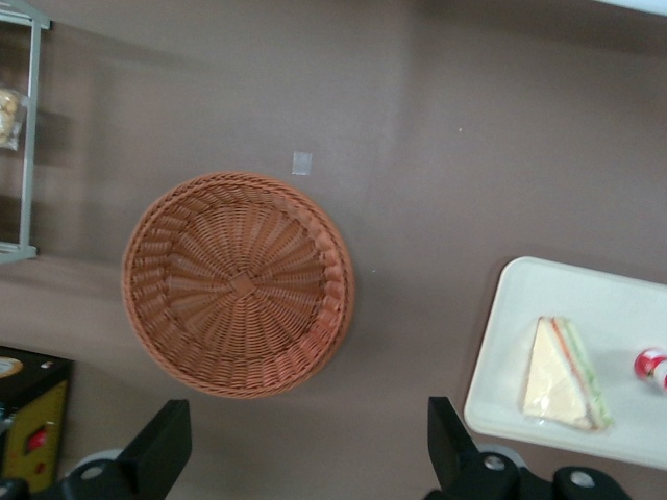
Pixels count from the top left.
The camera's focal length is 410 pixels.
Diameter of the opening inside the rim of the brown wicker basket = 27.3 cm
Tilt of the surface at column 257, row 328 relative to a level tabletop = 5 degrees
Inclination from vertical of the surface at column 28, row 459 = 2 degrees
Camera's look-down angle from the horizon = 83 degrees
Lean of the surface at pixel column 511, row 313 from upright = 89 degrees
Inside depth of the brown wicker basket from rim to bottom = 5.2 cm
